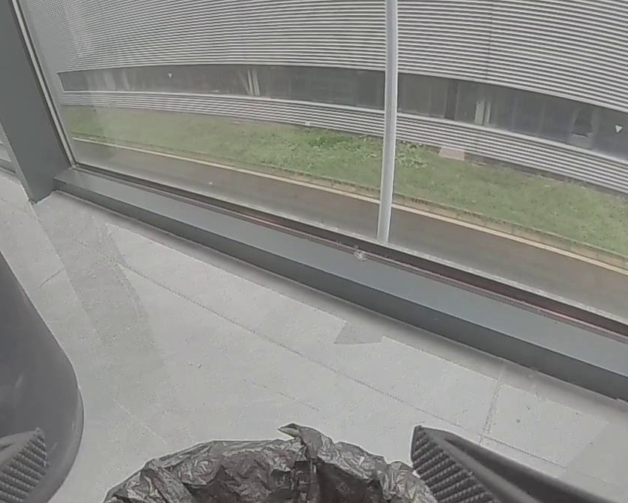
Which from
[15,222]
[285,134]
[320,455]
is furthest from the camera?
[15,222]

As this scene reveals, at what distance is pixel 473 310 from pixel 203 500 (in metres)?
0.450

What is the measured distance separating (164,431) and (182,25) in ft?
2.021

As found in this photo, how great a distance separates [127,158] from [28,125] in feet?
1.110

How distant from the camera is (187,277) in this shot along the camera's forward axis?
0.680m

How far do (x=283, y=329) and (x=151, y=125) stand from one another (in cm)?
49.8

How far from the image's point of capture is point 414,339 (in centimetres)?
56.4

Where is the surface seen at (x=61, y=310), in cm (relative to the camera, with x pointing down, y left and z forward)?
(11.4, 45.9, 61.5)

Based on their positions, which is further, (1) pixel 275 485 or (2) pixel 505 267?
(2) pixel 505 267

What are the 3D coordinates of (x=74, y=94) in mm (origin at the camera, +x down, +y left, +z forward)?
(-391, 570, 792)

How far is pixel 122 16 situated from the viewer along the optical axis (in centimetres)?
59.2

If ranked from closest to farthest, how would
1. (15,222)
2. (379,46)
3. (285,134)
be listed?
(379,46) → (285,134) → (15,222)

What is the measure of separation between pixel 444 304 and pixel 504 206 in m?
0.156

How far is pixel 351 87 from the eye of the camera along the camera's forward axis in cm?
51.0

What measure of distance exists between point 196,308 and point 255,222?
0.648 ft

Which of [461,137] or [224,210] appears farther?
[224,210]

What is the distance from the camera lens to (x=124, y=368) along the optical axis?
1.723 ft

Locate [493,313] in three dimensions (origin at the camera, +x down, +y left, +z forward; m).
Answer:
(0.085, -0.252, 0.536)

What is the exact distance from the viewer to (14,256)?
0.747 meters

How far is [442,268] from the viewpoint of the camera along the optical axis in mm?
602

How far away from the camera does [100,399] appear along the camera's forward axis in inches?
18.90

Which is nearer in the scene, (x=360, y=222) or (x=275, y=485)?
(x=275, y=485)

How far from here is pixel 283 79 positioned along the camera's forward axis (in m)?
0.546
